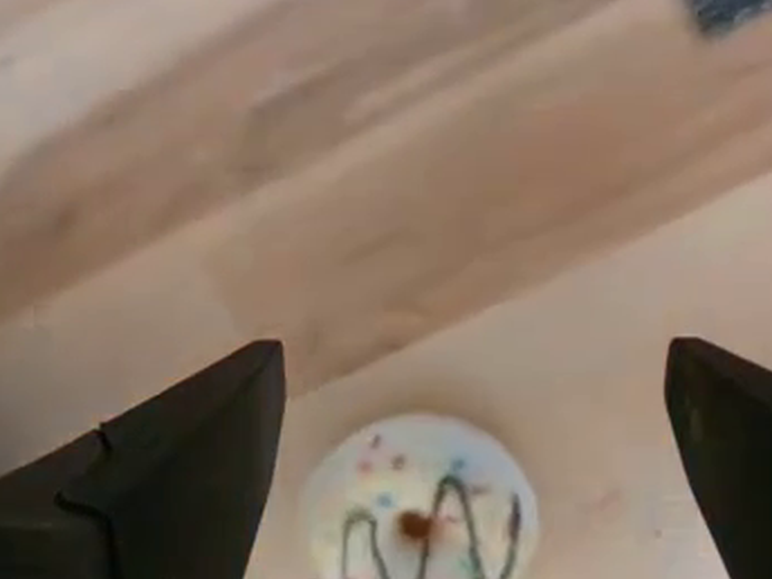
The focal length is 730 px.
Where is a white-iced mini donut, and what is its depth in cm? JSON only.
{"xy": [423, 521], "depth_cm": 17.4}
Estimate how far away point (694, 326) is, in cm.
15.6
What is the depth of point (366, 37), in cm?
13.9
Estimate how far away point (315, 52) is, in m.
0.14
